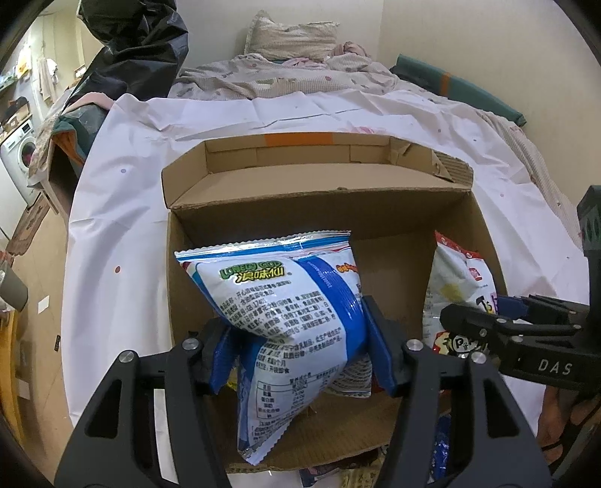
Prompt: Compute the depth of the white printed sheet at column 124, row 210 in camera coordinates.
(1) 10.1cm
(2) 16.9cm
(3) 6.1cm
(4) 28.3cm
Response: (4) 28.3cm

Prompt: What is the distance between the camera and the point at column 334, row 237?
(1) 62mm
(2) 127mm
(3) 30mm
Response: (2) 127mm

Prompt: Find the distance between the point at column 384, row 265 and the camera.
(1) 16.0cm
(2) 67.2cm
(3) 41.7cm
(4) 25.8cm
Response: (4) 25.8cm

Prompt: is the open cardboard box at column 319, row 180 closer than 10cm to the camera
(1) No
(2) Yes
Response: (1) No

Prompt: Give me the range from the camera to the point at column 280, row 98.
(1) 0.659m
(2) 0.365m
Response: (1) 0.659m

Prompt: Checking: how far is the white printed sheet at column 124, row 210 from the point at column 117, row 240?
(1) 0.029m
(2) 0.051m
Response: (2) 0.051m

